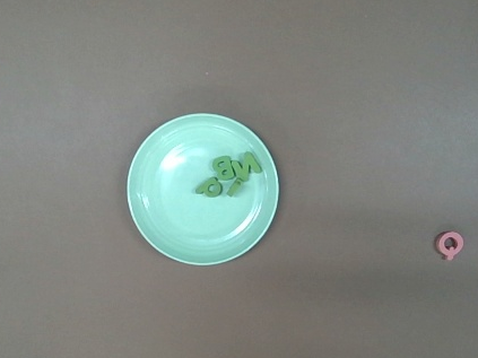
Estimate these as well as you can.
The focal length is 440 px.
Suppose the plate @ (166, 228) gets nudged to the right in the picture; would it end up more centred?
Yes
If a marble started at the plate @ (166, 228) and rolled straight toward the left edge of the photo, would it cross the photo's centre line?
No
